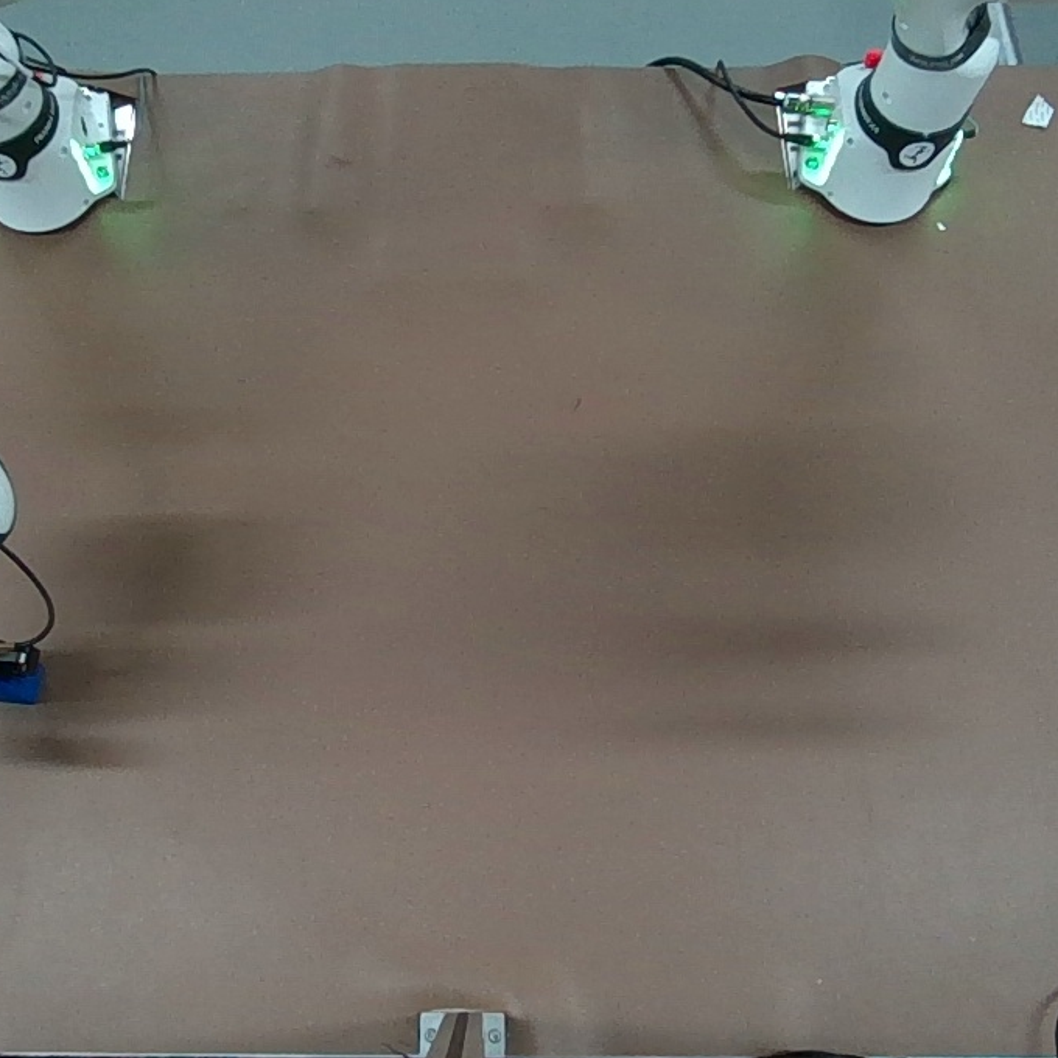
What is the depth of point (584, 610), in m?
1.105
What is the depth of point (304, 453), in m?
1.184
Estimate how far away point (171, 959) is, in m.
0.995
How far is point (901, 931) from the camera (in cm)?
98.7
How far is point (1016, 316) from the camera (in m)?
1.229
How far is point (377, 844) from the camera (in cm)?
102.8
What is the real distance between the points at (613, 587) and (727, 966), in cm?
39.3
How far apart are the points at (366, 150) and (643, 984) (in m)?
1.025
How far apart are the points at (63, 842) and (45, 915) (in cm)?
7.0
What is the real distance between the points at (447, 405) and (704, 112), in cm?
54.1
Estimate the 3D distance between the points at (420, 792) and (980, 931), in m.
0.556
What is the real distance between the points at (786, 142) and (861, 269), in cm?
20.2
